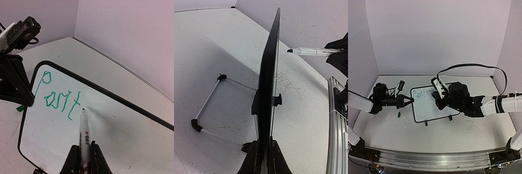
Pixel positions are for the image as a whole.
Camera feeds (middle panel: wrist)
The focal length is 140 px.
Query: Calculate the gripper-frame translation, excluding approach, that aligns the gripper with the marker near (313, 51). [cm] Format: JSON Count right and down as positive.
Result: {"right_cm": 5.1, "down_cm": -5.0}
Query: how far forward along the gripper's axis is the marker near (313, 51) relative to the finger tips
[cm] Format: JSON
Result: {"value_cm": 7.6}
